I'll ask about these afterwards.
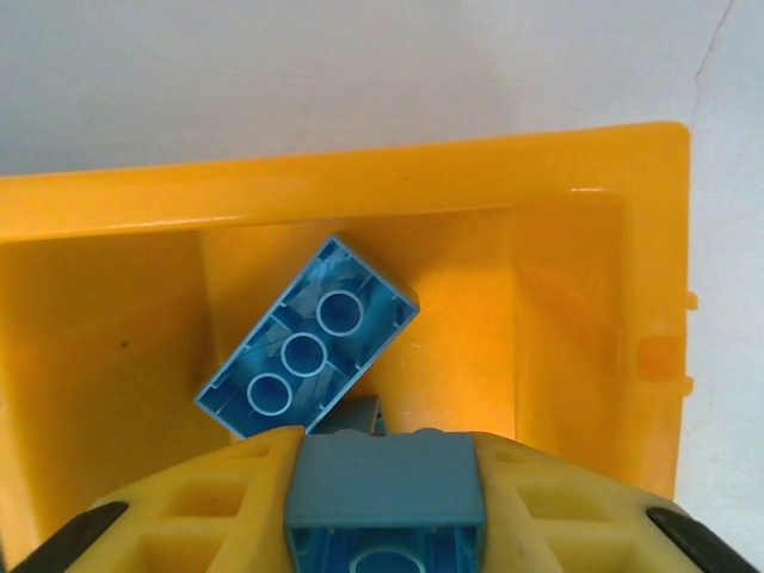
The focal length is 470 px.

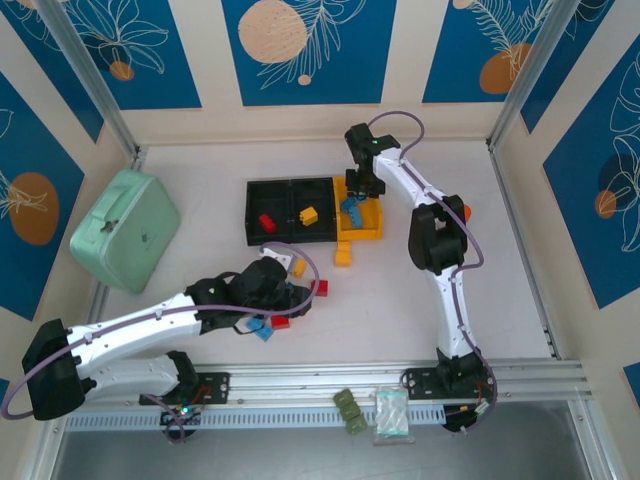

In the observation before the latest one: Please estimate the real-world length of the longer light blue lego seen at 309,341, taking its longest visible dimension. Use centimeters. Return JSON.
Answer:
{"estimate_cm": 5.8}
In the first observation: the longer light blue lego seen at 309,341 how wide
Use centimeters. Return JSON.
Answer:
{"estimate_cm": 2.9}
